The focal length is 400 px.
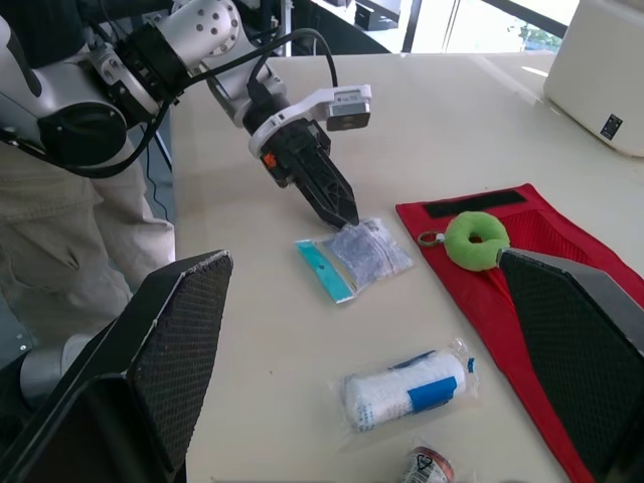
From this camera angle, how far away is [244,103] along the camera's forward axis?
374 millimetres

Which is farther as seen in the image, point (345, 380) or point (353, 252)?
point (353, 252)

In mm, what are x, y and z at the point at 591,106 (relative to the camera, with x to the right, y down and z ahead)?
(396, -193, 575)

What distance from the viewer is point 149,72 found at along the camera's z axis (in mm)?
333

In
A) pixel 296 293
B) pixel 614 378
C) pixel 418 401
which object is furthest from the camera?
pixel 296 293

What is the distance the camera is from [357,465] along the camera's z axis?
0.25m

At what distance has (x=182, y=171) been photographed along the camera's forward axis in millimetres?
458

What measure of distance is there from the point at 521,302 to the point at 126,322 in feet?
0.28

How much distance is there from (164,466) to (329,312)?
0.27 meters

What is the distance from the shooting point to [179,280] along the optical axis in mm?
74

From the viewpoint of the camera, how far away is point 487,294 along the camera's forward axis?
342 millimetres

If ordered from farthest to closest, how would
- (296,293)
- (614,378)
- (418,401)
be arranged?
1. (296,293)
2. (418,401)
3. (614,378)

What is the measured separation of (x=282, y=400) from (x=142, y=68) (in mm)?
290

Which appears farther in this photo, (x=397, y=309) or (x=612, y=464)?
(x=397, y=309)

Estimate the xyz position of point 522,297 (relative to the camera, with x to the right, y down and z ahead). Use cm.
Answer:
(4.7, 1.4, 9.1)

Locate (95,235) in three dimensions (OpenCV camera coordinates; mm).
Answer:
(-391, -2, 670)

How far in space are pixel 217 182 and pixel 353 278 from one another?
0.20 m

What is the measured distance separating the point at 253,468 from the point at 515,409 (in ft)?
0.62

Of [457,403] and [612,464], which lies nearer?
[612,464]

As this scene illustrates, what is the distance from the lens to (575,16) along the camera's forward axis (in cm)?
59.5

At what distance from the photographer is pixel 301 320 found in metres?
0.33

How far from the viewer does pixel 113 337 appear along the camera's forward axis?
2.45 inches

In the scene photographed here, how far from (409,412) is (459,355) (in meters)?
0.07
